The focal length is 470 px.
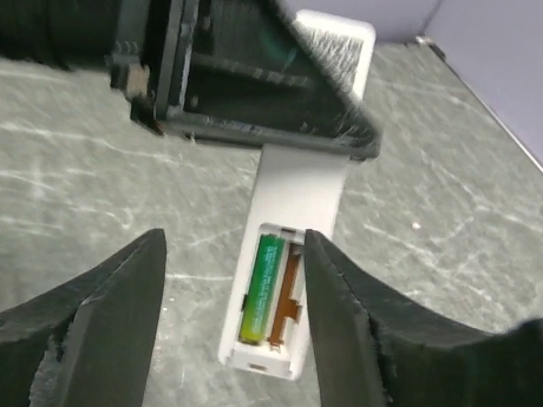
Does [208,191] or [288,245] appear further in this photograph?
[208,191]

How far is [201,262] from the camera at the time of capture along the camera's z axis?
0.422m

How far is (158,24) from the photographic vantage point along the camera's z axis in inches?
6.56

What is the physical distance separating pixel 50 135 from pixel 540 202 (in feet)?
2.034

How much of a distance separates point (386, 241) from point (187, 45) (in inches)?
15.46

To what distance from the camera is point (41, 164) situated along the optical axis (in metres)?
0.427

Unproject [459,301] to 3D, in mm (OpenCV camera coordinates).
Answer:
(195, 101, 494)

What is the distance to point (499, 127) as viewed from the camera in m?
0.726

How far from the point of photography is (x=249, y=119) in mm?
177

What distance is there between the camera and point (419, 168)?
60.6cm

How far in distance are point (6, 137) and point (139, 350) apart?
39.7 cm

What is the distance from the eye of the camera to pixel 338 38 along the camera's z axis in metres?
0.188

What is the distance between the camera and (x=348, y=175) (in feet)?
1.815

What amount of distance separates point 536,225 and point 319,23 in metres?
0.539

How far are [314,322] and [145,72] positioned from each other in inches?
4.01

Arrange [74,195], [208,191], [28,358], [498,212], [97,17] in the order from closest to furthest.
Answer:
[28,358]
[97,17]
[74,195]
[208,191]
[498,212]

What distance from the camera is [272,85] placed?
0.583 ft

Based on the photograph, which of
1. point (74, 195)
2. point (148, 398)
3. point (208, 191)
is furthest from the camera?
point (208, 191)

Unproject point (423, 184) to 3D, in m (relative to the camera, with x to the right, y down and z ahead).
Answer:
(0.189, -0.024, 0.588)

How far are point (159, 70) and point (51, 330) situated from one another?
11.7cm

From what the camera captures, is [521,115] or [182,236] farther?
[521,115]

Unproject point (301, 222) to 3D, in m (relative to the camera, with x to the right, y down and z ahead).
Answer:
(0.012, 0.008, 0.191)

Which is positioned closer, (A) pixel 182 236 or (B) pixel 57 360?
(B) pixel 57 360
